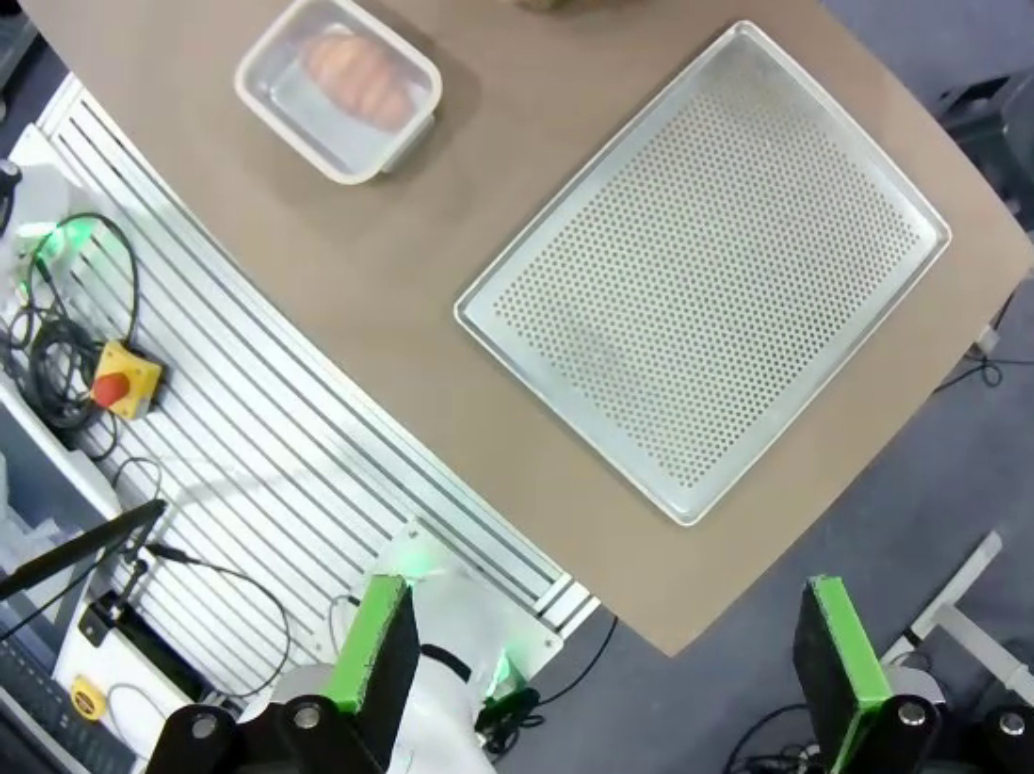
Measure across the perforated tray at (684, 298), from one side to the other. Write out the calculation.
Physical size ≈ 30.6 cm
Edge pixels: (593, 160), (827, 379)
Size in the image = √((827 − 593)² + (379 − 160)²) = 320 px
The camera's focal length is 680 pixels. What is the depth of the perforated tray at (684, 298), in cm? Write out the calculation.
Distance = focal length × physical size ÷ size in the image = 680 × 30.6 ÷ 320 = 65.0 cm
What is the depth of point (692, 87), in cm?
60.0
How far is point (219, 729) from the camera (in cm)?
8.3
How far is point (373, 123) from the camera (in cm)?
58.4
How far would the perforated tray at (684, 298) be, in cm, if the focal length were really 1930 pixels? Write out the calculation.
Distance = focal length × physical size ÷ size in the image = 1930 × 30.6 ÷ 320 = 184.6 cm
